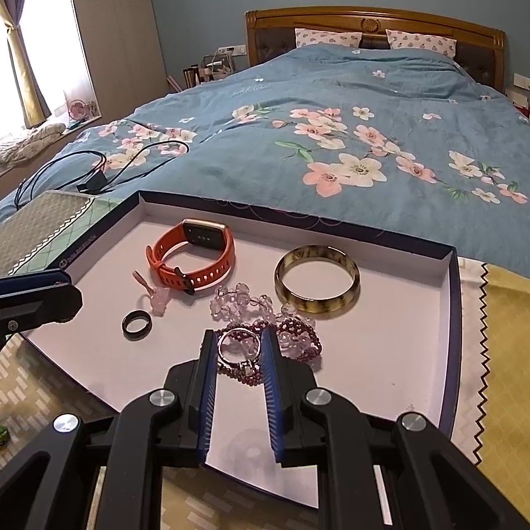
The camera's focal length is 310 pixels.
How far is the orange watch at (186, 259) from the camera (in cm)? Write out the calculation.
Physical span ~ 6.6 cm
Endpoints: (159, 278), (230, 231)
Apparent span = sqrt((230 - 159)**2 + (278 - 231)**2) = 85 px
Depth = focal length * physical span / apparent span = 310 * 6.6 / 85 = 24.1 cm
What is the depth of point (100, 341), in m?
0.21
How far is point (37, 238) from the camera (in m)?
0.34
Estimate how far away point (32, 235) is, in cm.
34.7
